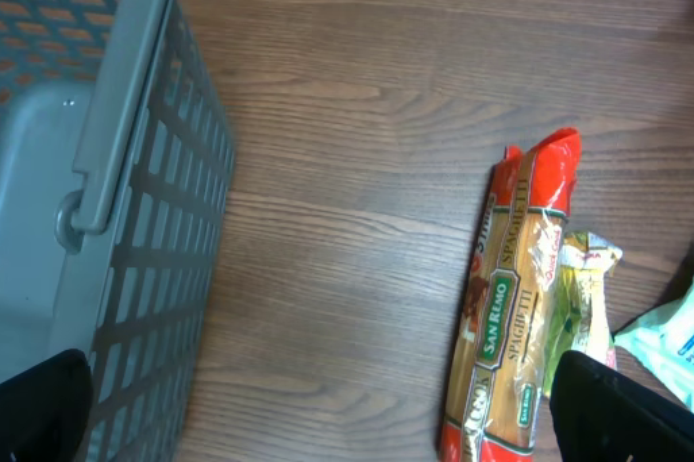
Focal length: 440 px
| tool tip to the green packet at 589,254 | 332 mm |
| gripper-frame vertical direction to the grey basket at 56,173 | down |
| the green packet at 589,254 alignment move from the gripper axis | 218 mm to the right and 104 mm down |
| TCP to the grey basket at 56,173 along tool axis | 346 mm |
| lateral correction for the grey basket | left |
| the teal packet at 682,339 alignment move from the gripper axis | 298 mm to the right and 169 mm down |
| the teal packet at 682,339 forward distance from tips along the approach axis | 202 mm |
